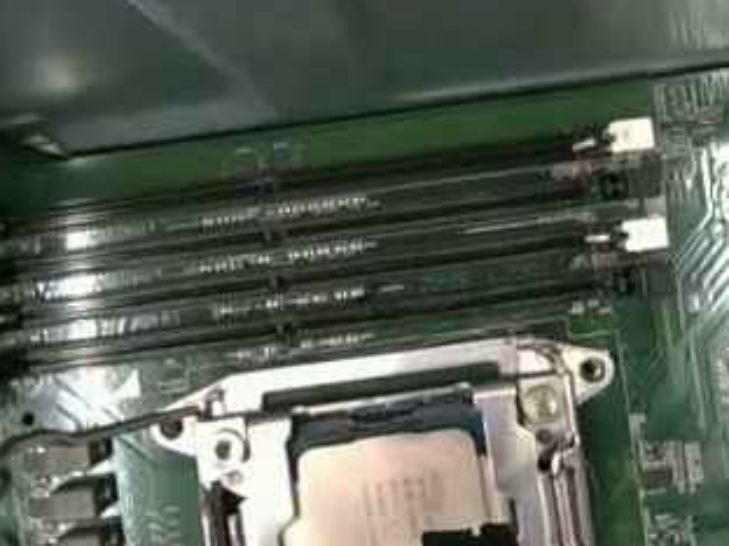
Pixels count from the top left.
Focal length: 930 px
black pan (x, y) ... Not found
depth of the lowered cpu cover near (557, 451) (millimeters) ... 202
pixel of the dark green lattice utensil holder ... Dark green lattice utensil holder not found
